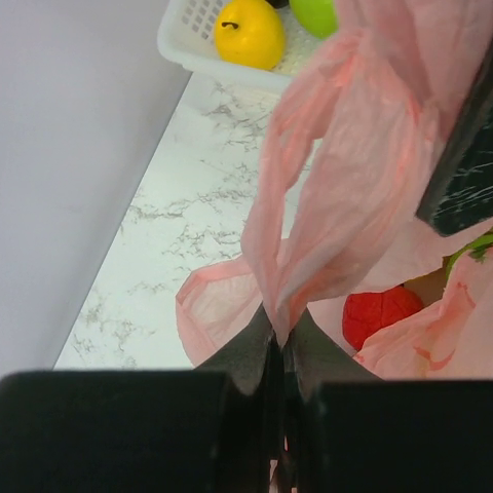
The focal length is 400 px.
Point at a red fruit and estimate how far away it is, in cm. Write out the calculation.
Location: (369, 312)
Edges: (343, 330), (406, 289)
Span in pixels = sqrt((406 - 343)**2 + (330 - 289)**2) = 75 px
Real span ~ 6.3 cm
Distance = focal length * real span / span in pixels = 400 * 6.3 / 75 = 33.6 cm
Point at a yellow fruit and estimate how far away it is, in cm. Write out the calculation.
Location: (251, 38)
Edges: (215, 34), (283, 34)
Span in pixels = 283 - 215 = 68 px
Real span ~ 7.5 cm
Distance = focal length * real span / span in pixels = 400 * 7.5 / 68 = 44.1 cm
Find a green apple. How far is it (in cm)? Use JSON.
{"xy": [316, 14], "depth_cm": 39.4}
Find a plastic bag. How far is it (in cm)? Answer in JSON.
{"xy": [359, 202], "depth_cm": 10.5}
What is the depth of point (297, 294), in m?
0.12
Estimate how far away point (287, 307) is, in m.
0.11
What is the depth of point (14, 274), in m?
0.51
